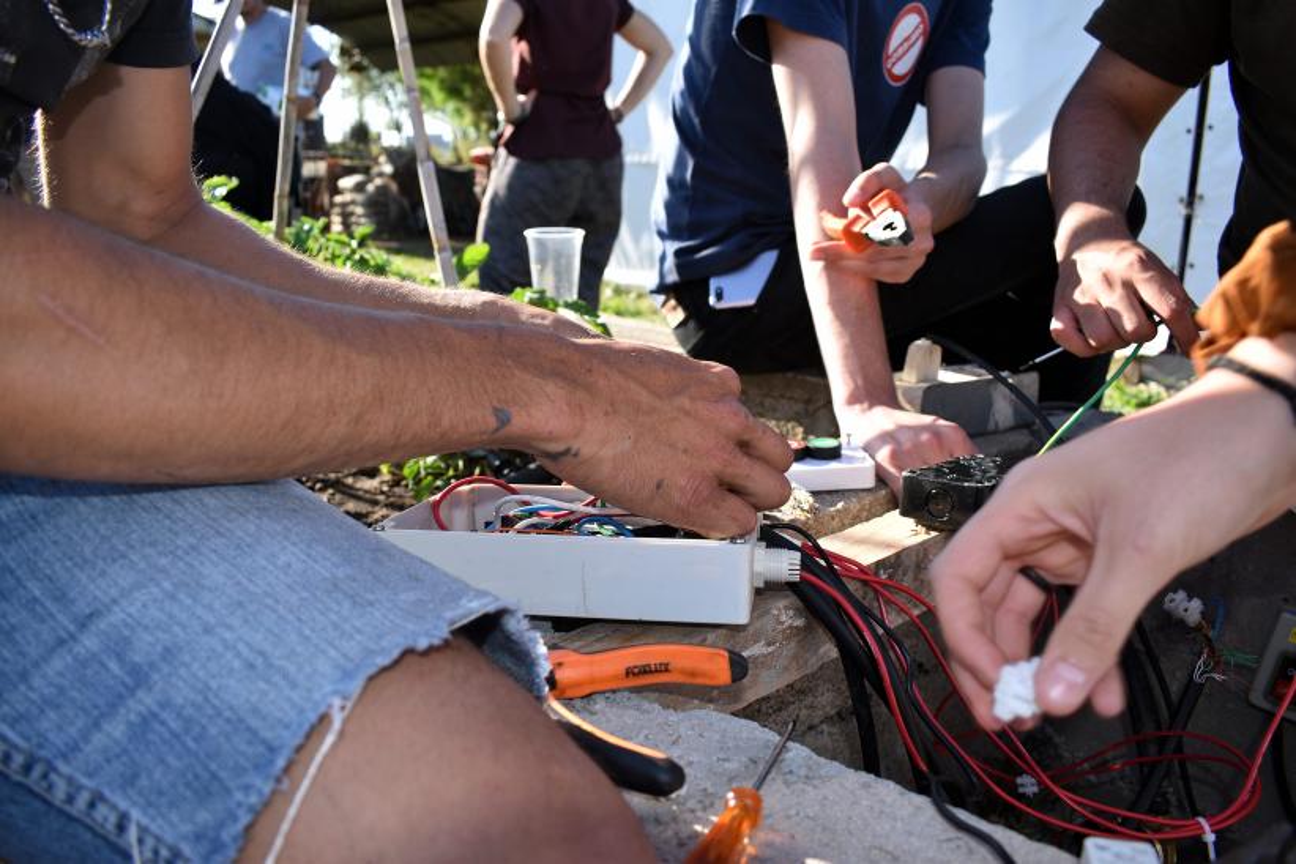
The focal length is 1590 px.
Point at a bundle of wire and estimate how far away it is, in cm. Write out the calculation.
Location: (546, 514)
Edge pixels: (432, 499), (675, 530)
Span in pixels = sqrt((675 - 432)^2 + (530 - 499)^2) = 245 px
Actual span ≈ 14.2 cm
Distance from the camera = focal length * actual span / span in pixels = 1590 * 14.2 / 245 = 92.2 cm
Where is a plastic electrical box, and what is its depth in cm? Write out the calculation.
Location: (588, 565)
Edge pixels: (380, 530), (796, 571)
Span in pixels = sqrt((796 - 380)^2 + (571 - 530)^2) = 418 px
Actual span ≈ 22.9 cm
Distance from the camera = focal length * actual span / span in pixels = 1590 * 22.9 / 418 = 87.1 cm
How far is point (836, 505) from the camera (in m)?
1.050
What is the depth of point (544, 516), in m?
0.920
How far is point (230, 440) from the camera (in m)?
0.652
